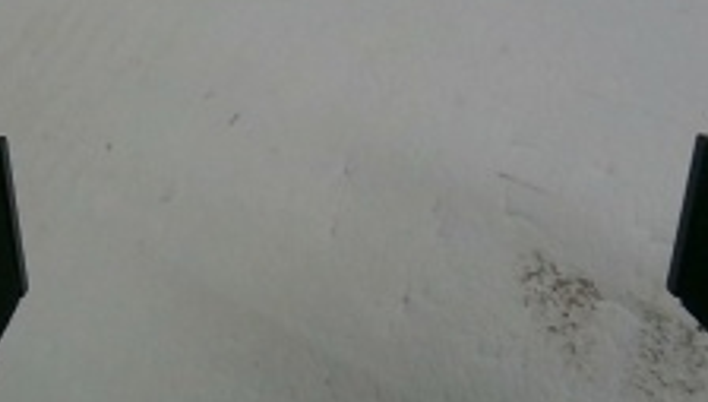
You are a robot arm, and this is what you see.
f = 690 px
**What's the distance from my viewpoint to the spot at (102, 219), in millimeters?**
210 mm

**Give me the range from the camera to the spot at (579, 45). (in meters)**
0.208 m

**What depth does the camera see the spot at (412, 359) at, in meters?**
0.176 m

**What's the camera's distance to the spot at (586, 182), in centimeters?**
18.9 cm

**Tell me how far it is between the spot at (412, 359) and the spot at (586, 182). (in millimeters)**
65 mm

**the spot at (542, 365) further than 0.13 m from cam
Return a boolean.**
true

